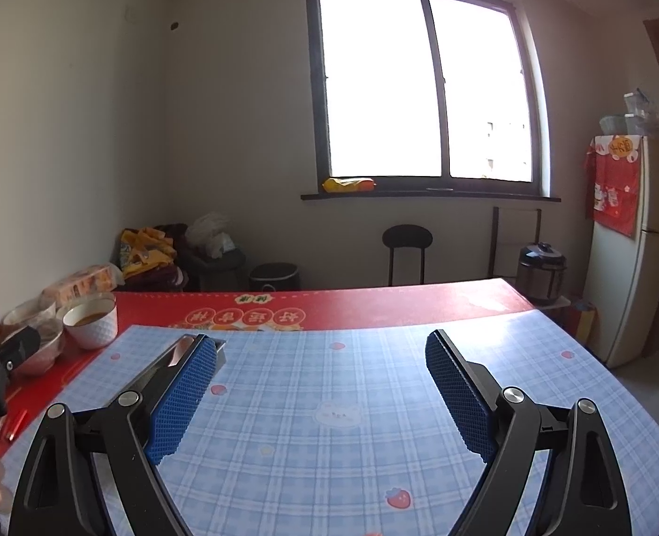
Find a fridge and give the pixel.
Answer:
(628, 251)

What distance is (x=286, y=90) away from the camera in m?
1.243

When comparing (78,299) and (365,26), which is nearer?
(78,299)

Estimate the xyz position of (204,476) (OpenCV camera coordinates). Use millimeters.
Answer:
(-139, 240, 245)

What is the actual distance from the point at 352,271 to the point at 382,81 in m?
1.061

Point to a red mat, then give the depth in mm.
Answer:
(323, 312), 651 mm

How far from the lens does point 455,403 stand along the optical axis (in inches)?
3.24

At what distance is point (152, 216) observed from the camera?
1.257 meters

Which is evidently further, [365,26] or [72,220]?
[365,26]

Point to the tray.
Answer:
(220, 356)

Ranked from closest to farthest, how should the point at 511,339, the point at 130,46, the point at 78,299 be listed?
1. the point at 511,339
2. the point at 78,299
3. the point at 130,46

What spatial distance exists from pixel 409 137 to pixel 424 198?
362 millimetres

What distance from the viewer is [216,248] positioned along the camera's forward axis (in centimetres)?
121.7

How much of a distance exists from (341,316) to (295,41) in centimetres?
139.5

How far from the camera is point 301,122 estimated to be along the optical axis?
1.291m

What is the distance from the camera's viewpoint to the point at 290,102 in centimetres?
126.0

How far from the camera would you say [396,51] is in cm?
126.6

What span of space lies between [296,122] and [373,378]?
1259 millimetres

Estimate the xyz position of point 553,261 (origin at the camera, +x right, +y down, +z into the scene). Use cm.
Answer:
(104.9, -2.3, 106.1)

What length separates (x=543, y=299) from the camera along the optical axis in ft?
3.693
